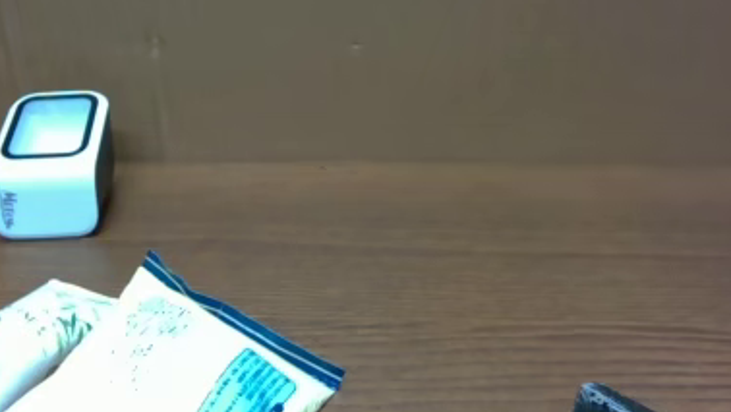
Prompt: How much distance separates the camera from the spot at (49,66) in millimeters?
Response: 575 mm.

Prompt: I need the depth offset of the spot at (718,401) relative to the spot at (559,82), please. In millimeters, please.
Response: -243 mm.

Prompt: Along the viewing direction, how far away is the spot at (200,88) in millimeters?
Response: 592 mm.

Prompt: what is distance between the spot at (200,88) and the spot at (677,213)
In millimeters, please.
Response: 427 mm.

